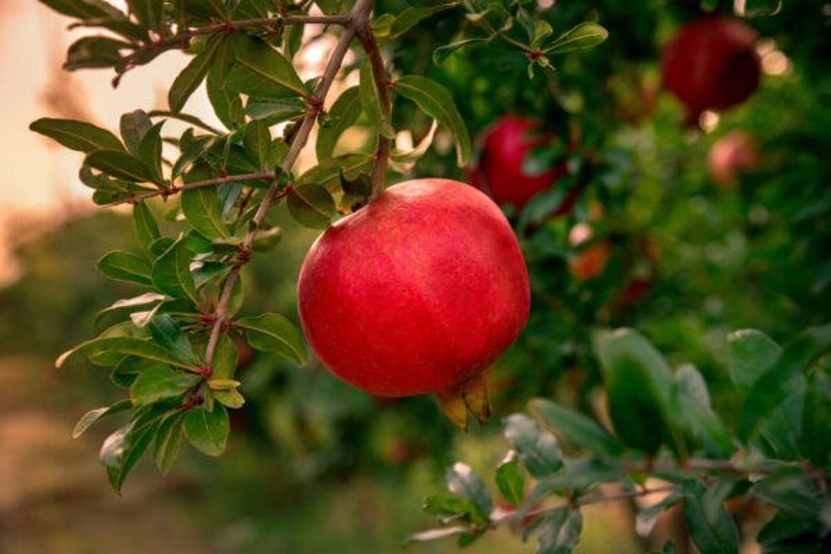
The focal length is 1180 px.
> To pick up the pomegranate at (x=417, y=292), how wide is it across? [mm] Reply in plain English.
The pomegranate at (x=417, y=292) is roughly 91 mm across.
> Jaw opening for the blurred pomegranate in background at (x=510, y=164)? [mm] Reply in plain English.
The physical width of the blurred pomegranate in background at (x=510, y=164) comes out to 72 mm.
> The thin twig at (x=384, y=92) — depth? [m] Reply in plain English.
In camera coordinates, the thin twig at (x=384, y=92) has a depth of 0.477 m.
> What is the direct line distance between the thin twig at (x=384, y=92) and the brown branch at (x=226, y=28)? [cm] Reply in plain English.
A straight line from the thin twig at (x=384, y=92) to the brown branch at (x=226, y=28) would be 7.1 cm long.
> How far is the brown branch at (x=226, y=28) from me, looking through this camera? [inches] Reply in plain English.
In this image, the depth of the brown branch at (x=226, y=28) is roughly 17.3 in.
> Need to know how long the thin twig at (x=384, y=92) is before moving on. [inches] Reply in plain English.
From one end to the other, the thin twig at (x=384, y=92) is roughly 2.6 in.
